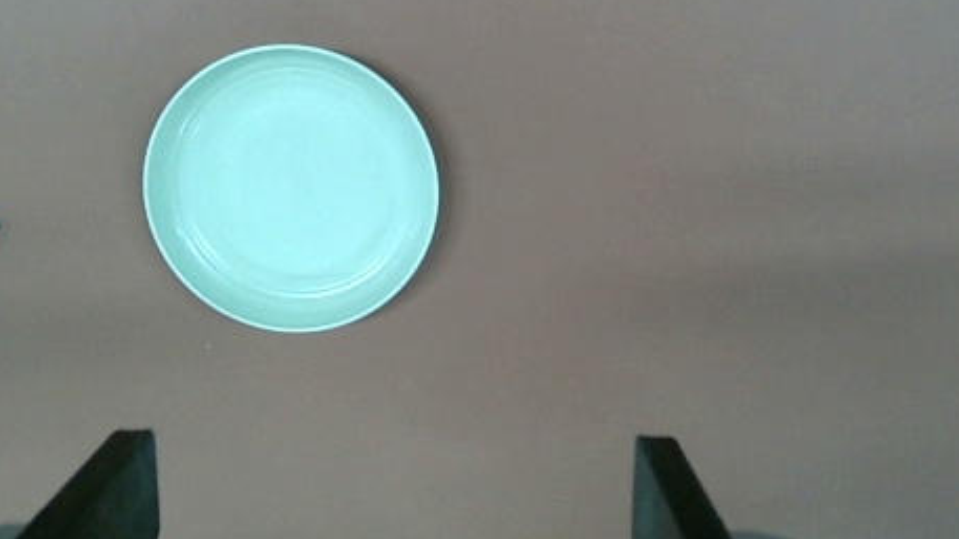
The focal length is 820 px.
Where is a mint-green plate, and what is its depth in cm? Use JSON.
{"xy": [290, 166], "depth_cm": 56.2}
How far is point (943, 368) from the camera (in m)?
0.582
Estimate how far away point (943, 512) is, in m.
0.604
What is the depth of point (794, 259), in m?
0.570
